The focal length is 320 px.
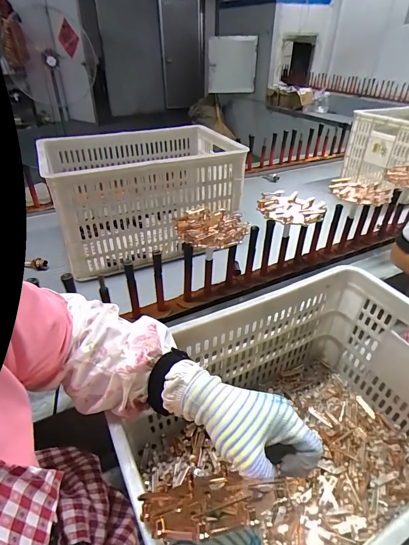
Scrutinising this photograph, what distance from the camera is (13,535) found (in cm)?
22.8

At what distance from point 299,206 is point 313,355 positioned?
1.175 feet

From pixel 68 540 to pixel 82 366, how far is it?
0.177 m

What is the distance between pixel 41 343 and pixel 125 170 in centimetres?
42.5

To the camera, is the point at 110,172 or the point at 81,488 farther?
the point at 110,172

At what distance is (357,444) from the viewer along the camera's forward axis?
1.999 ft

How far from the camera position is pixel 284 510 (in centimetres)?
52.1

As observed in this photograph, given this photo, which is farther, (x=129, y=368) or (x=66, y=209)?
(x=66, y=209)

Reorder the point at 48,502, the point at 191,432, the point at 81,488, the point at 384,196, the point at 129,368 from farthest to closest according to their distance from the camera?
the point at 384,196
the point at 191,432
the point at 81,488
the point at 129,368
the point at 48,502

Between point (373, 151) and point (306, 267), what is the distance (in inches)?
25.23

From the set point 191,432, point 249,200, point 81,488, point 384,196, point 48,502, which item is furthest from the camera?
point 249,200

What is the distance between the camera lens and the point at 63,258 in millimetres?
888

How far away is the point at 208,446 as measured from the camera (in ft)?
2.016

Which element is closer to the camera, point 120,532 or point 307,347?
point 120,532

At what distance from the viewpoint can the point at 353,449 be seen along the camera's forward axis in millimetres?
601

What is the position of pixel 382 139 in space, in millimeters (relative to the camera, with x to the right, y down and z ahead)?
(605, -450, 1093)

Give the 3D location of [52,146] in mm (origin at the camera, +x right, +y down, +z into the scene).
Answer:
(-371, -308, 786)

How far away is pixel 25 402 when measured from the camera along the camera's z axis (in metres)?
0.284

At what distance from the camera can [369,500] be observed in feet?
1.759

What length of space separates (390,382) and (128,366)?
0.558 m

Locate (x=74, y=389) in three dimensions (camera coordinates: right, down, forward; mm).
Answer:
(-148, 133, 368)

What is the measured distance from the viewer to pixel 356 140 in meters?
1.174

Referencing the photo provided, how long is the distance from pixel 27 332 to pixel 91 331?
85 millimetres
